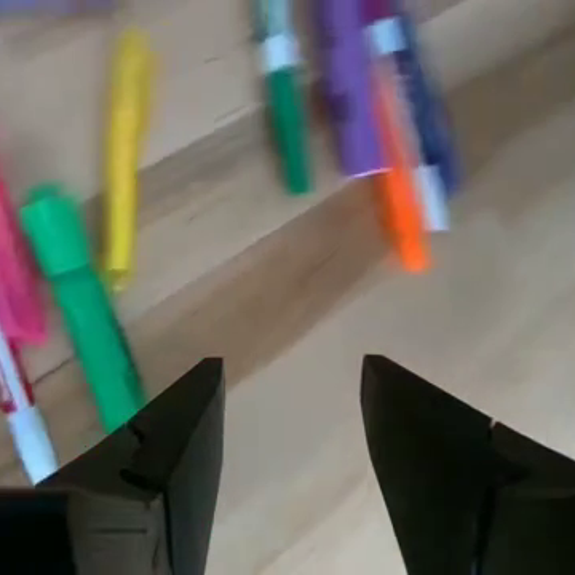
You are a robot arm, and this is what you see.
Should an alarm that triggers when the green marker at (88, 326) is left of the gripper in the camera view stay silent?
A: no
B: yes
Answer:
A
If you stood in front of the camera, facing it, which way, left or right, would you turn your head to look straight at the yellow marker at (125, 152)?
A: left
B: right
Answer:
B
Suppose the yellow marker at (125, 152) gets bumped leftward in the photo. Does that move it toward the centre?
A: yes
B: no
Answer:
B
To place a caption next to the green marker at (88, 326) inside the gap between the green marker at (88, 326) and the gripper, should it sit to the right or left of the green marker at (88, 326)?
A: right
B: left
Answer:
A
